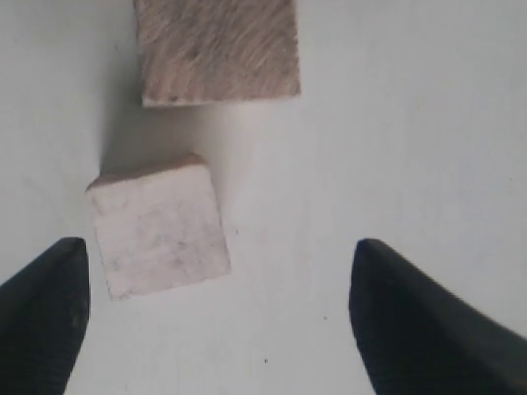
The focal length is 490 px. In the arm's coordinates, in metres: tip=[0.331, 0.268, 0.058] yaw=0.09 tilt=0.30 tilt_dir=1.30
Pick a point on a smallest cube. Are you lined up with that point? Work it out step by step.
Smallest cube: pixel (160, 227)
Going straight down, the gripper lands at: (206, 241)
Offset right in the image ≈ -0.015 m
Offset up in the image ≈ 0.004 m
Image right, in the arm's axes = (cos(yaw), sin(yaw)) = (cos(0.09), sin(0.09)) = (0.996, 0.090)
Image up, in the arm's axes = (-sin(yaw), cos(yaw)) = (-0.090, 0.996)
Move = offset right × image right + offset up × image up = -0.015 × (0.996, 0.090) + 0.004 × (-0.090, 0.996) = (-0.015, 0.003) m
Goal = tip + move = (0.331, 0.268) + (-0.015, 0.003) = (0.316, 0.271) m
Distance to move = √((-0.015)² + 0.003²) = 0.015 m
Lined up (within 0.02 m)? 0.015 < 0.02, so yes
